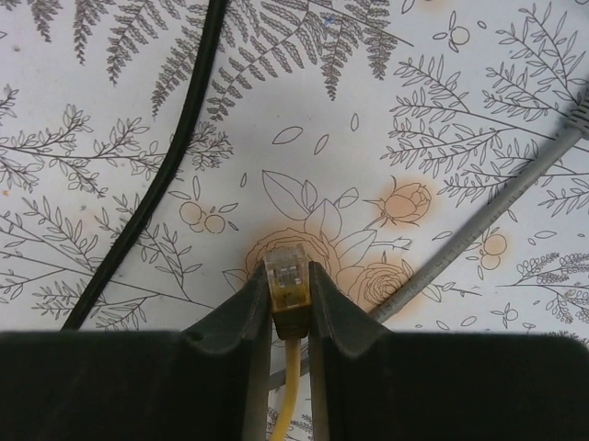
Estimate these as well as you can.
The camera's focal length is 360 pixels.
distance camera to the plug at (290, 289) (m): 0.12
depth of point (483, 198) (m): 0.15
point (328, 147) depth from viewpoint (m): 0.14
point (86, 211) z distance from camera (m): 0.14
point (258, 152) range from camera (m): 0.14
